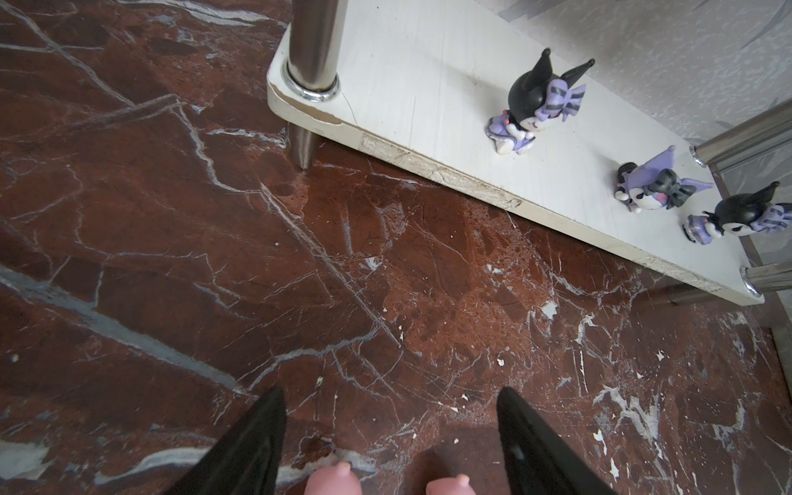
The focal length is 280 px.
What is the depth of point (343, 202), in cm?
21.1
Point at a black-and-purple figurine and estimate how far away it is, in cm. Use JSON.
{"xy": [650, 188], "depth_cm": 21.2}
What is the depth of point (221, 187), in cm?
18.0
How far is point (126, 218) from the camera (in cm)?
15.5
